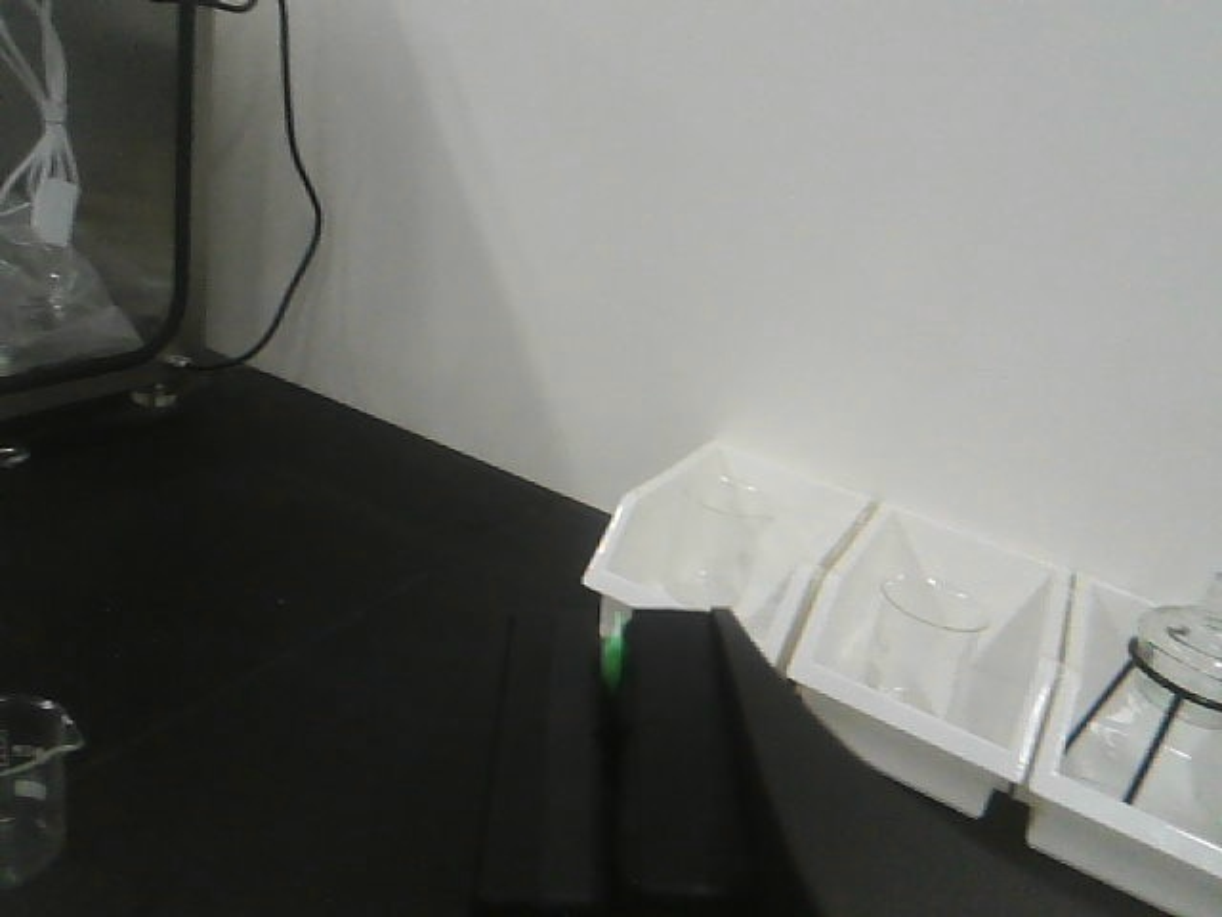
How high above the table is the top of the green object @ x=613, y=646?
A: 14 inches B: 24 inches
A
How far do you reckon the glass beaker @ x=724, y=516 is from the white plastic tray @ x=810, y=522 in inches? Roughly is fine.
3 inches.
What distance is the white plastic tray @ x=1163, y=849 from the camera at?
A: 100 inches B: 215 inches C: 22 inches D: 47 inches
C
